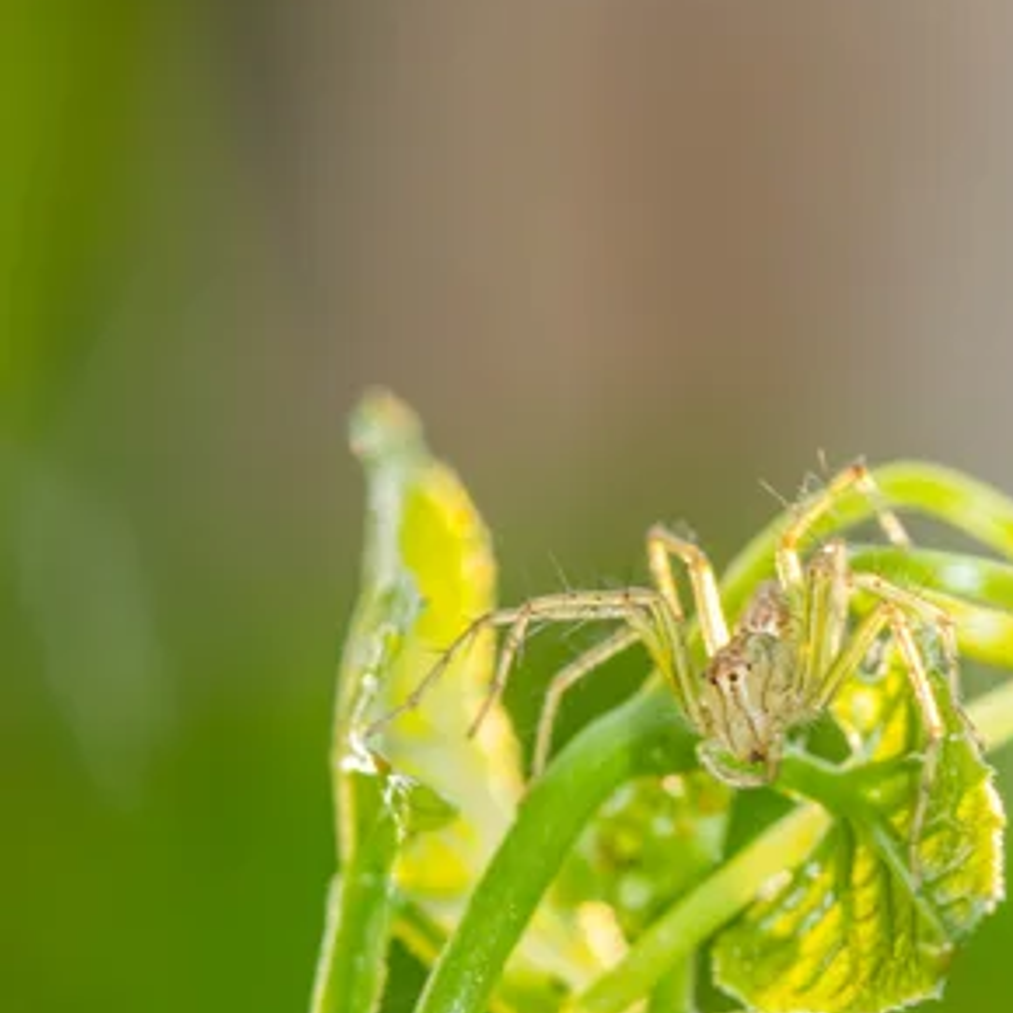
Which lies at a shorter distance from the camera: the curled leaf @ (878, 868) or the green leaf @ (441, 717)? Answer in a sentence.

From the camera's viewpoint, the closer of the curled leaf @ (878, 868) and the green leaf @ (441, 717) is the curled leaf.

